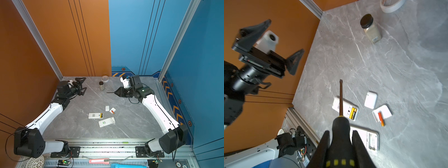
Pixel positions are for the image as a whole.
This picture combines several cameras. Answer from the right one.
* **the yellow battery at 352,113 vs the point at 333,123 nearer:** the point at 333,123
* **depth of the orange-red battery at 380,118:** 31.2cm
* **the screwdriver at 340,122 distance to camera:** 9.3cm
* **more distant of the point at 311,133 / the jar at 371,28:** the point at 311,133
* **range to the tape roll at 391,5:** 34.4cm
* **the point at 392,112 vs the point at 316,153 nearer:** the point at 316,153
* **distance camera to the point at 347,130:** 8.6cm
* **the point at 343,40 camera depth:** 51.3cm
